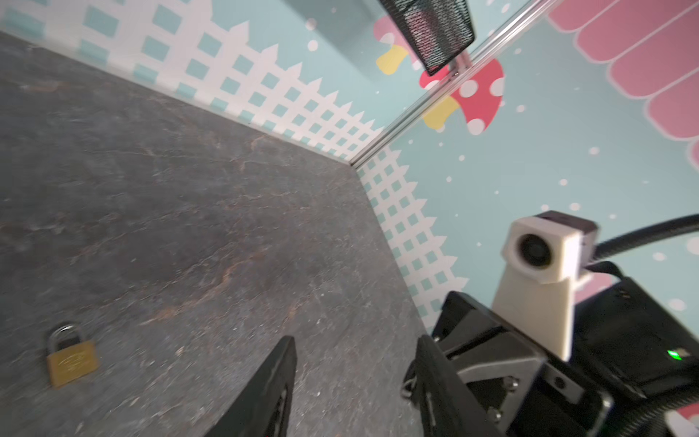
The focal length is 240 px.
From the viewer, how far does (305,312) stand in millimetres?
403

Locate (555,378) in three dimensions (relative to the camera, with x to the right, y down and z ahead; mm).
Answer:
(118, 92, 143)

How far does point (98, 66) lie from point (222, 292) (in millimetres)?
348

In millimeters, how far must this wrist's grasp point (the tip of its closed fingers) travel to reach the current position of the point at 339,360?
364

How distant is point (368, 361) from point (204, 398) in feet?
0.924

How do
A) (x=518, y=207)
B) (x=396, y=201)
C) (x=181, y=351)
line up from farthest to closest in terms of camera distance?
(x=396, y=201)
(x=518, y=207)
(x=181, y=351)

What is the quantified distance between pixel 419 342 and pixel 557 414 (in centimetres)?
12.5

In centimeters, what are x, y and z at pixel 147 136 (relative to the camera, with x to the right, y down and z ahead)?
(-29.3, -9.8, 34.5)

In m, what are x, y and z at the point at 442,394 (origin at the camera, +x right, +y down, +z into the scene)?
(0.025, 0.048, 0.068)

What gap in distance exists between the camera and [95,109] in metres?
0.311

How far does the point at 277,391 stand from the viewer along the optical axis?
73 millimetres

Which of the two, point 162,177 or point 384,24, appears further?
point 384,24

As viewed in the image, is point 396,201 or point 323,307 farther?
point 396,201

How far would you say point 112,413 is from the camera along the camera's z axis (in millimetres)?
207

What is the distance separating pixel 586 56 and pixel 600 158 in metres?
0.224

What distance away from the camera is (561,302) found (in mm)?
142

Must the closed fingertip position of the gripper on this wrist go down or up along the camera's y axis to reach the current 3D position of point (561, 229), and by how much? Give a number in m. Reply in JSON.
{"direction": "up", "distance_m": 0.041}

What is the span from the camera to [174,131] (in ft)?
1.254

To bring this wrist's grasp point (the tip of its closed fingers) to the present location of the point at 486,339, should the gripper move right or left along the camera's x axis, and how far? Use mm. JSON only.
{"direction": "right", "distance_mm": 85}

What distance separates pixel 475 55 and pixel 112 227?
32.94 inches

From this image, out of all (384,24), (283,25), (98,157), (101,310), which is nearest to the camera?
(101,310)

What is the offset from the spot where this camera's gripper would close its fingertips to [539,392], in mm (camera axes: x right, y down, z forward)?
(113, 52, 53)

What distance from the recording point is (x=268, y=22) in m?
0.421

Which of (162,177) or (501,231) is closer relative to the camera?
(162,177)

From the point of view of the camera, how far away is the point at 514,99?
0.634 m

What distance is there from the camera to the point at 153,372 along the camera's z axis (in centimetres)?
23.6

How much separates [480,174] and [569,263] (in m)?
0.591
